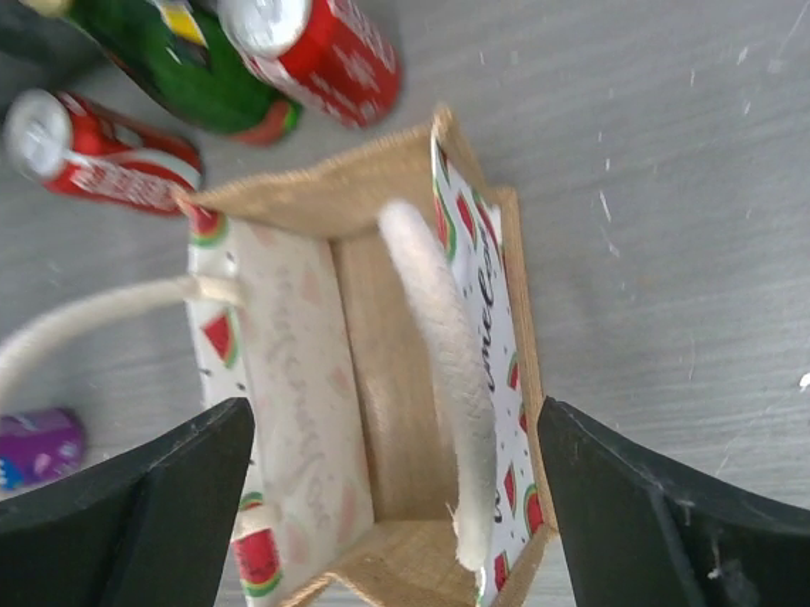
Question: which closer to fingertip, the red can at (71,145) or the cream handle at (417,255)
(A) the cream handle (B) the red can
Answer: (A)

Question: How long is a straight line from the fingertips to the bag at (358,336)?
(A) 249 millimetres (B) 153 millimetres (C) 405 millimetres
Answer: (A)

Question: Is the purple can at (39,446) left or right of the gripper, and by how much?
(A) right: 302 millimetres (B) left: 302 millimetres
Answer: (B)

Question: After going 300 millimetres forward, am I still short of the purple can at (39,446)?
(A) No (B) Yes
Answer: (A)

